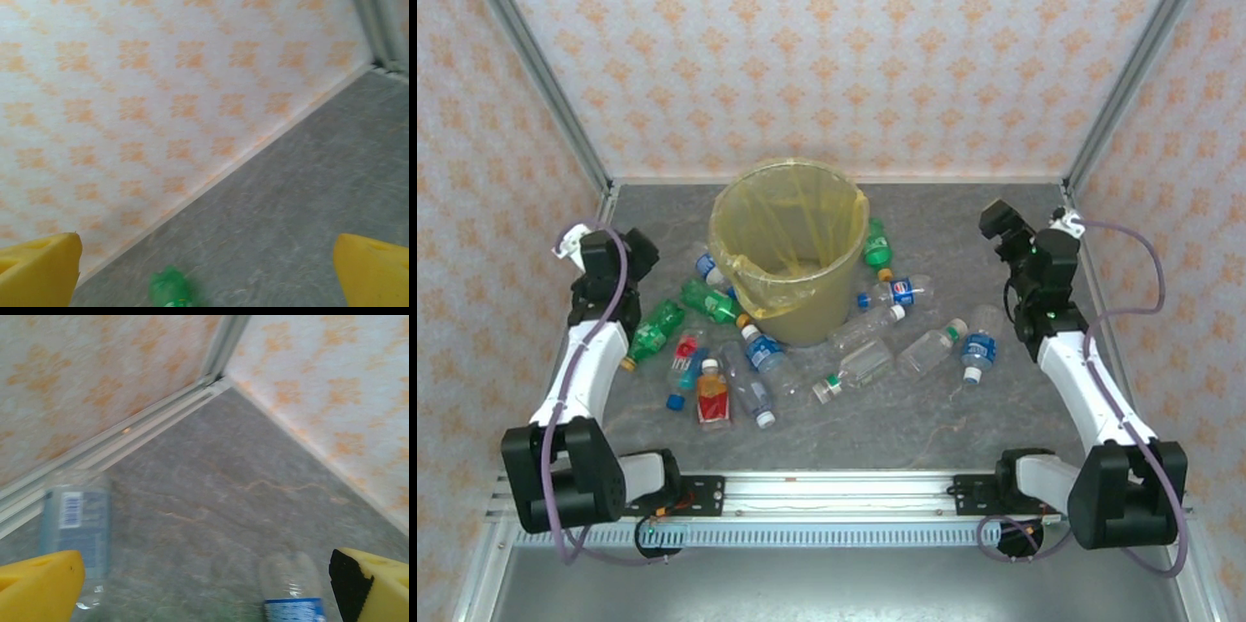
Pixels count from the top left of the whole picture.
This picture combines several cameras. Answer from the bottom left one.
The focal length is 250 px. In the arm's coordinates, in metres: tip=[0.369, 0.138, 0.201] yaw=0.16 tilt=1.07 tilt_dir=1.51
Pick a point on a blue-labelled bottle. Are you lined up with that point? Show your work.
Blue-labelled bottle: pixel (293, 593)
Going straight down, the gripper lands at: (132, 604)
Error right in the image ≈ 0.149 m
Error up in the image ≈ 0.010 m
Image right, in the arm's axes = (cos(yaw), sin(yaw)) = (cos(0.16), sin(0.16)) = (0.987, 0.159)
Image up, in the arm's axes = (-sin(yaw), cos(yaw)) = (-0.159, 0.987)
Move = error right × image right + error up × image up = 0.149 × (0.987, 0.159) + 0.010 × (-0.159, 0.987) = (0.145, 0.034) m
Goal = tip + move = (0.369, 0.138) + (0.145, 0.034) = (0.514, 0.172) m
Distance to move = √(0.145² + 0.034²) = 0.149 m
Lined up (within 0.02 m)? 0.149 ≥ 0.02, so no
